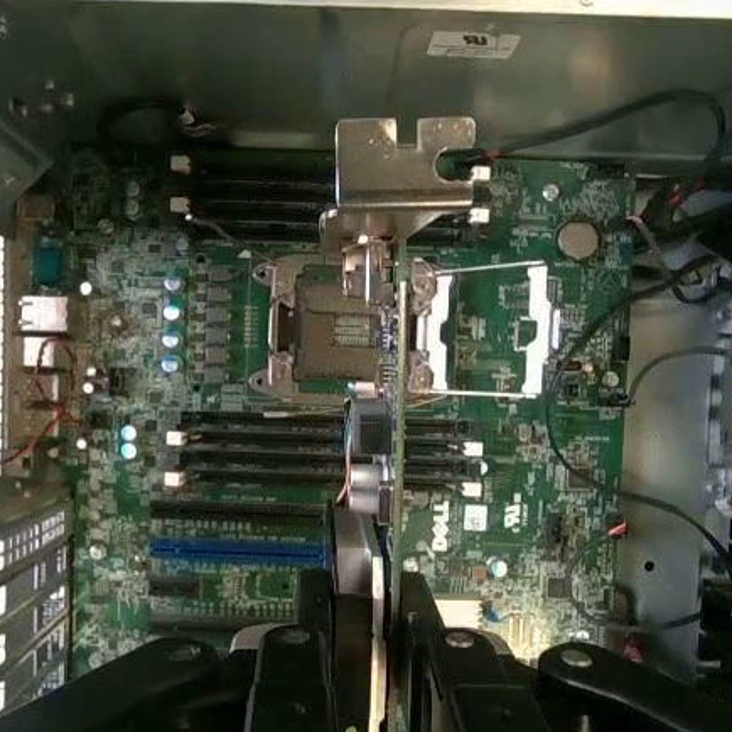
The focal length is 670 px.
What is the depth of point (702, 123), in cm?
28.0
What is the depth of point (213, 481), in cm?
34.4
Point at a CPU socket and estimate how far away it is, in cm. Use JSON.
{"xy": [324, 341], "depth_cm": 33.9}
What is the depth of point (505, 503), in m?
0.341
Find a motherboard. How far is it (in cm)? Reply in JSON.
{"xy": [223, 346], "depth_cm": 34.0}
